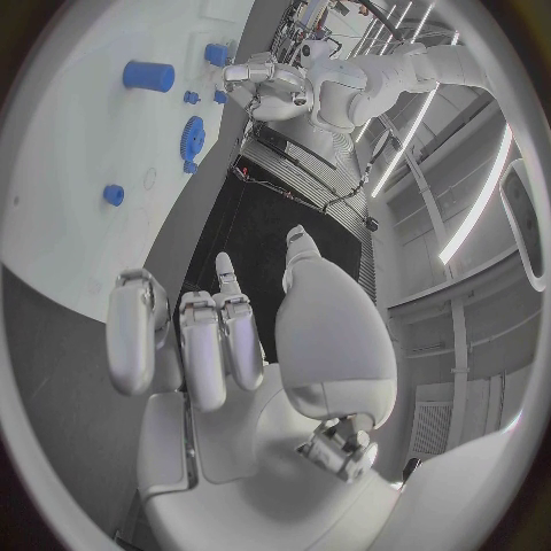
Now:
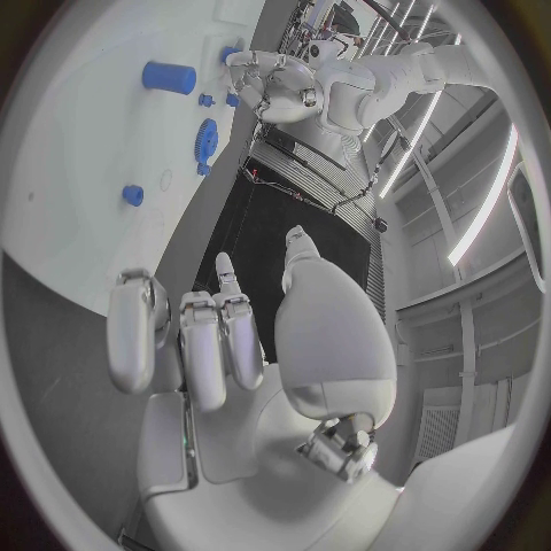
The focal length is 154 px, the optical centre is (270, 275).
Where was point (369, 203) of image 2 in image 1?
[359, 202]
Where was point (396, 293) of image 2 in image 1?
[387, 291]
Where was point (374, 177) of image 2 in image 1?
[365, 176]
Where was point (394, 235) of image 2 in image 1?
[385, 234]
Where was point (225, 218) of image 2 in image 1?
[215, 217]
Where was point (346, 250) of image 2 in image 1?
[337, 249]
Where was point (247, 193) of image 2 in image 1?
[237, 192]
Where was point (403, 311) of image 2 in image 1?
[394, 309]
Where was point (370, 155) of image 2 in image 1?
[362, 155]
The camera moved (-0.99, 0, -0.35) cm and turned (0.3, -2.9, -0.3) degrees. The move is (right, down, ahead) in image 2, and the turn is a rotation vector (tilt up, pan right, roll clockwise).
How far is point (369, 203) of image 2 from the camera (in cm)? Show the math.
Same point in image 1: (359, 202)
Lens distortion: too large to triangulate
Depth ≈ 195.3 cm
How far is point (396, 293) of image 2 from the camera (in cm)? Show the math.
Same point in image 1: (387, 291)
Lens distortion: too large to triangulate
Depth ≈ 170.7 cm
